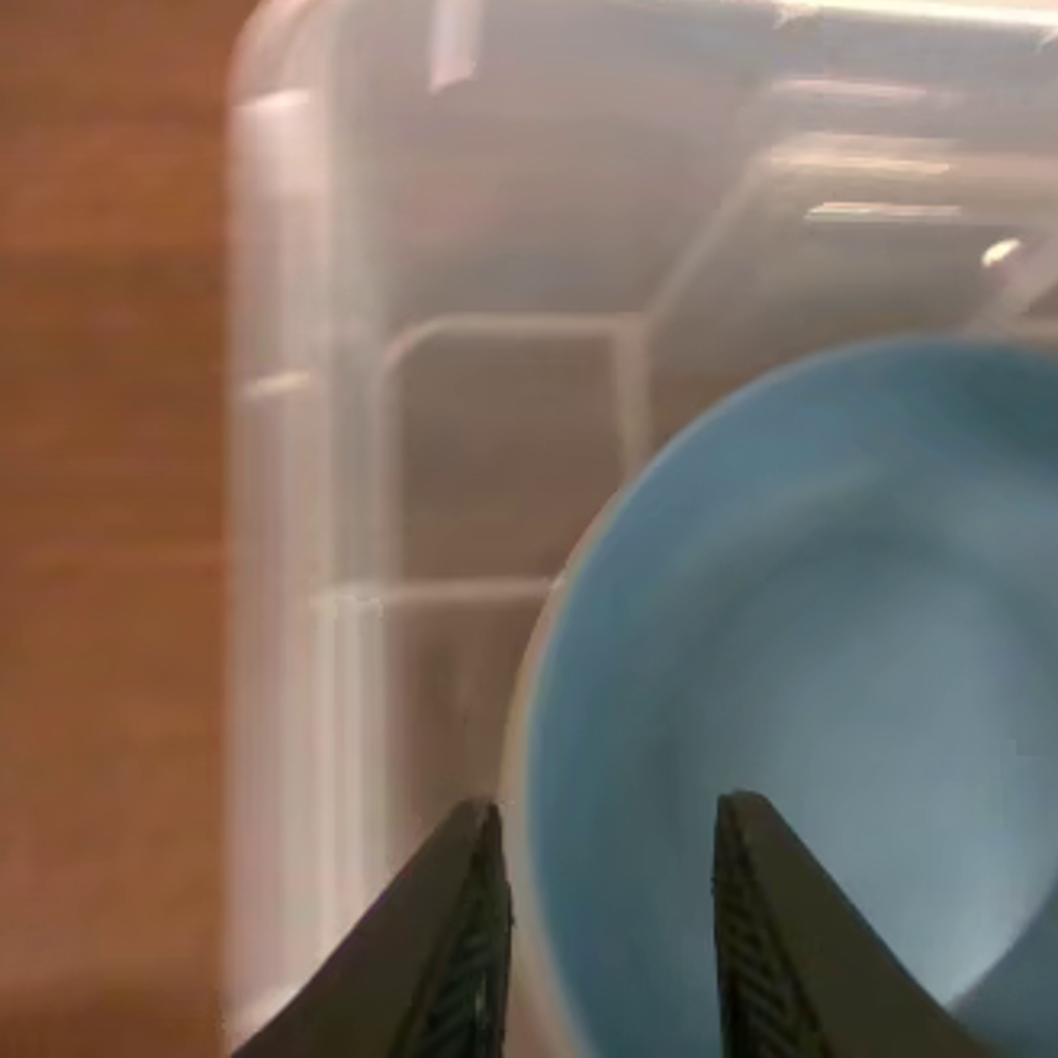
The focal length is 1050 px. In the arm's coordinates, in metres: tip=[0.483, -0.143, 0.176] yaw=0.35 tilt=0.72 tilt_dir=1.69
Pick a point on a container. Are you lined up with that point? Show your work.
Container: pixel (628, 172)
Going straight down, the gripper lands at: (479, 775)
Error right in the image ≈ 0.021 m
Error up in the image ≈ 0.125 m
Image right, in the arm's axes = (cos(yaw), sin(yaw)) = (cos(0.35), sin(0.35)) = (0.939, 0.343)
Image up, in the arm's axes = (-sin(yaw), cos(yaw)) = (-0.343, 0.939)
Move = error right × image right + error up × image up = 0.021 × (0.939, 0.343) + 0.125 × (-0.343, 0.939) = (-0.023, 0.125) m
Goal = tip + move = (0.483, -0.143) + (-0.023, 0.125) = (0.460, -0.018) m
Distance to move = √((-0.023)² + 0.125²) = 0.127 m
Lined up (within 0.02 m)? 0.127 ≥ 0.02, so no
